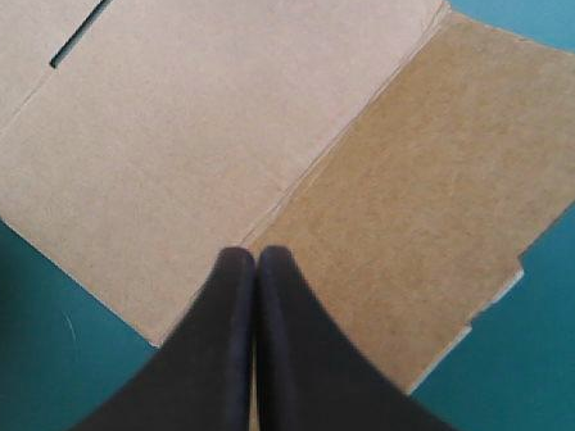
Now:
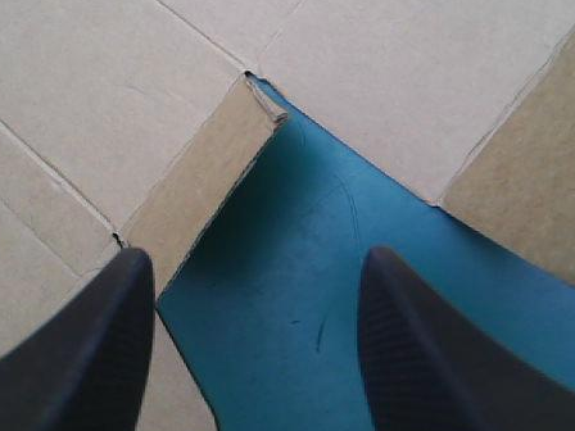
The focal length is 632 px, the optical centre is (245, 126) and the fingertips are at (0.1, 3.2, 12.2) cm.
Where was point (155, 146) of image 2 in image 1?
out of view
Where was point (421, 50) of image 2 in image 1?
[156, 171]
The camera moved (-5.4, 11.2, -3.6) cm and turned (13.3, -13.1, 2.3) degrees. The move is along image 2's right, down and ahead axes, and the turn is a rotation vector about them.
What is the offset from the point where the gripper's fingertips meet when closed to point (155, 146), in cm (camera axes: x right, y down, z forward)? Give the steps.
In image 1: out of view, so can't triangulate
Depth by eye: about 30.1 cm
Right of the camera = (x - centre x) * depth / focal length = (155 - 245) * 30.1 / 632 = -4.3 cm
Down from the camera = (y - centre y) * depth / focal length = (146 - 126) * 30.1 / 632 = 1.0 cm
Offset = (right, down, depth) - fingertips = (-4.3, 1.0, 30.1) - (0.1, 3.2, 12.2) = (-4.4, -2.2, 17.9) cm
Would the fingertips close on that exact spot? no
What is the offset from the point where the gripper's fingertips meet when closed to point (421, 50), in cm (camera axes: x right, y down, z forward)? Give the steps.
In image 1: (156, 171)
Lens distortion: small
Without the rotation = (156, 171) rotated by (-13.3, 13.1, -2.3) degrees = (306, 324)
Parallax in y = 324 - 50 = 274 px
Pixels from centre = 324 - 126 = 198 px
Depth = (focal length * move down - pixels from centre * move ahead) / parallax = (632 * 11.2 - 198 * (-3.6)) / 274 = (7078.4 - (-712.8)) / 274 = 7791.2 / 274 = 28.4 cm
Right of the camera = (x - centre x) * depth / focal length = (421 - 245) * 28.4 / 632 = 7.9 cm
Down from the camera = (y - centre y) * depth / focal length = (50 - 126) * 28.4 / 632 = -3.4 cm
Offset = (right, down, depth) - fingertips = (7.9, -3.4, 28.4) - (0.1, 3.2, 12.2) = (7.8, -6.6, 16.2) cm
Would the fingertips close on that exact spot? no
